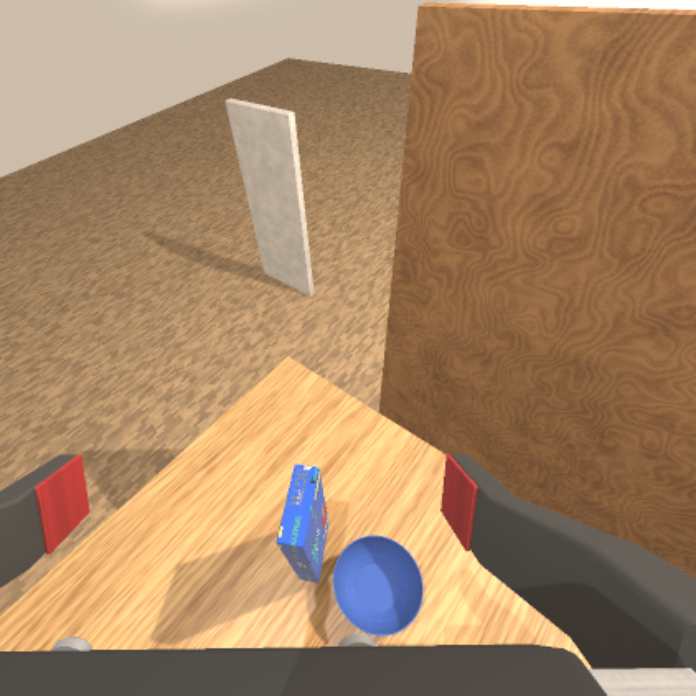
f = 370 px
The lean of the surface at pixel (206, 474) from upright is 90 deg.
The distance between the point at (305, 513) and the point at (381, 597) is 17.3 cm.
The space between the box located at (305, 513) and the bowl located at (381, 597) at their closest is 1.6 cm.
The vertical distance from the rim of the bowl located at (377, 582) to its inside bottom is 3.2 cm.
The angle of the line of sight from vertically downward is 42 deg.
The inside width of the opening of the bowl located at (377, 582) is 8.6 cm.
